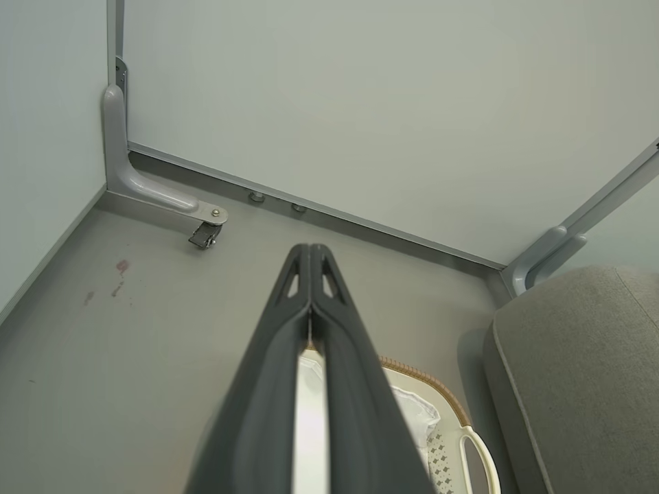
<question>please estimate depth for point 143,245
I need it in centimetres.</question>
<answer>57.7 cm.</answer>
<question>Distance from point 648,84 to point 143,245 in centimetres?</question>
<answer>92.1 cm.</answer>
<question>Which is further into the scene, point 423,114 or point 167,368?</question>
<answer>Point 423,114.</answer>
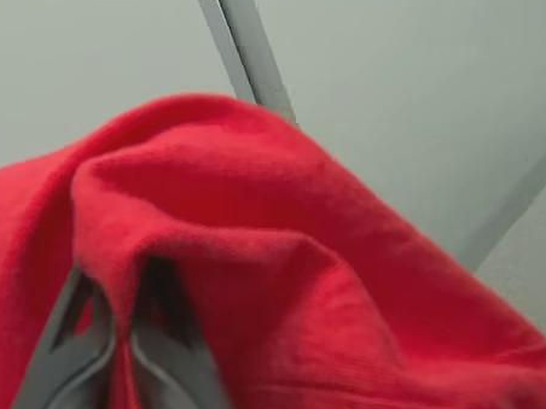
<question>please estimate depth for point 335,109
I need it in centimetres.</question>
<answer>82.0 cm.</answer>
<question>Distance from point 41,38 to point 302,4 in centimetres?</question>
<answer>38.2 cm.</answer>
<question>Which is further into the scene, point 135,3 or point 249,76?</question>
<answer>Point 249,76.</answer>
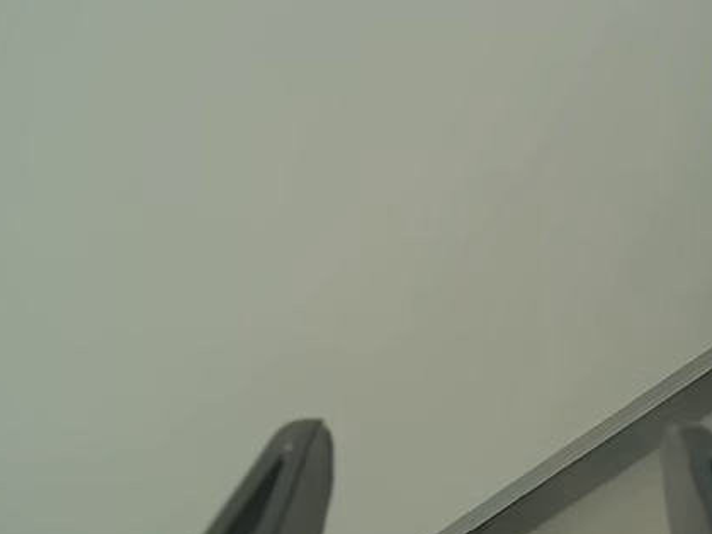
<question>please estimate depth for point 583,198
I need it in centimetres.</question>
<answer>65.7 cm.</answer>
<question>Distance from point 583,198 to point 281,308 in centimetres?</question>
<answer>26.0 cm.</answer>
